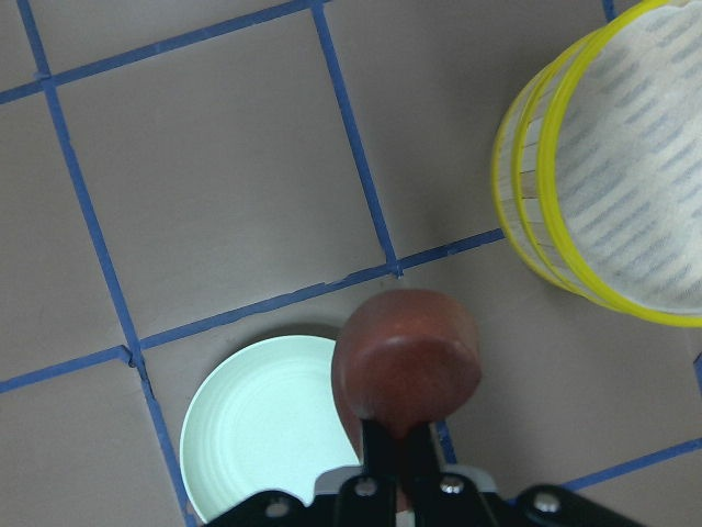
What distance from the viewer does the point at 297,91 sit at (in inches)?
17.41

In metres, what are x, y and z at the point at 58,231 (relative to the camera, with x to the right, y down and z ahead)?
(-0.259, -0.030, 0.446)

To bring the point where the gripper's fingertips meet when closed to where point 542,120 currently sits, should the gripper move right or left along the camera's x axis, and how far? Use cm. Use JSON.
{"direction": "right", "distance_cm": 11.3}

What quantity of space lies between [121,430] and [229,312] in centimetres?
14.6

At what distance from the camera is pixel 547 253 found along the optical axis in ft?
1.190

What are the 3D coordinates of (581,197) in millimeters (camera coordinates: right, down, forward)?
(161, -48, 358)

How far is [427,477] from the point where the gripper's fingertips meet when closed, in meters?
0.040

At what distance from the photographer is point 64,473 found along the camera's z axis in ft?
1.501

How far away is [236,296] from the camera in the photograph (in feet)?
1.481

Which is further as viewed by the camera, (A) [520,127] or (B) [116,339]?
(B) [116,339]

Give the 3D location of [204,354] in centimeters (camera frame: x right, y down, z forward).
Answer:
(-13.3, 7.9, 45.4)

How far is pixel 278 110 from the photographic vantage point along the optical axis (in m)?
0.443

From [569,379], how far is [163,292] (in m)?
0.372

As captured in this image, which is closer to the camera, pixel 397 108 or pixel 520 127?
pixel 520 127

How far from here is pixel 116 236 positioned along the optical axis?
44.7cm

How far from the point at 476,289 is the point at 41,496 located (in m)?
0.435

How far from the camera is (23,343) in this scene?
45.0 cm

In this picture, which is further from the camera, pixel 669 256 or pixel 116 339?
pixel 116 339

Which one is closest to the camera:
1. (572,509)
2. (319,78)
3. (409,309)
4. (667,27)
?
(572,509)

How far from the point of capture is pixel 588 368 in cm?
46.0

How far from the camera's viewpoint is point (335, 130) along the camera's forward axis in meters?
0.445

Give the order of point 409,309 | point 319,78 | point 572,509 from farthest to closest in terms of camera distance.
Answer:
1. point 319,78
2. point 409,309
3. point 572,509

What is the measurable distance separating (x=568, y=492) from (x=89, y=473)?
471mm

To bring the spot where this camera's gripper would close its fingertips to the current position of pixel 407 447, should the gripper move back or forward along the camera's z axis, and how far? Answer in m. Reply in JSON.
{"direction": "back", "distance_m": 0.020}

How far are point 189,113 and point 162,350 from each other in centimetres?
21.0

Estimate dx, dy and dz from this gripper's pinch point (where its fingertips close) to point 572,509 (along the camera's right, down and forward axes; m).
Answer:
(0.032, -0.007, -0.056)

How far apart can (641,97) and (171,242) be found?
0.385 meters
